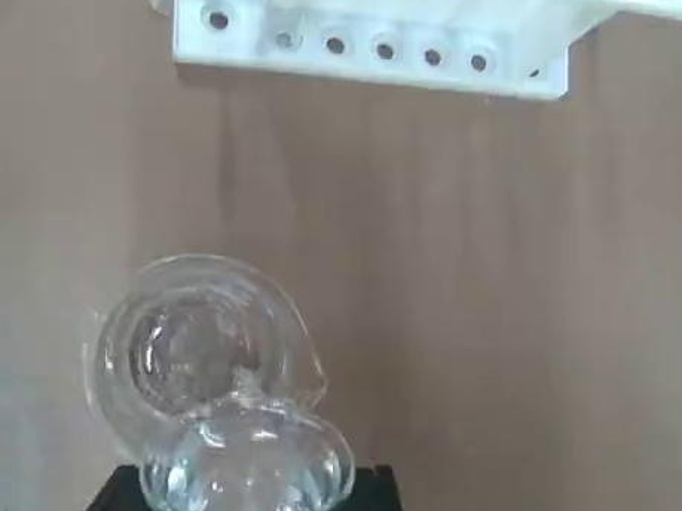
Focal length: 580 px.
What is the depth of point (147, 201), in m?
0.288
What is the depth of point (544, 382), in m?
0.324
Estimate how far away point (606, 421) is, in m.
0.330
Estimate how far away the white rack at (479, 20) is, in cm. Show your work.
Physical span ≈ 20.0 cm
Opposite edges: (174, 23), (599, 23)
Span in the image = 599 - 174 = 425 px
Depth = focal length · physical span / span in the image = 580 · 20.0 / 425 = 27.3 cm
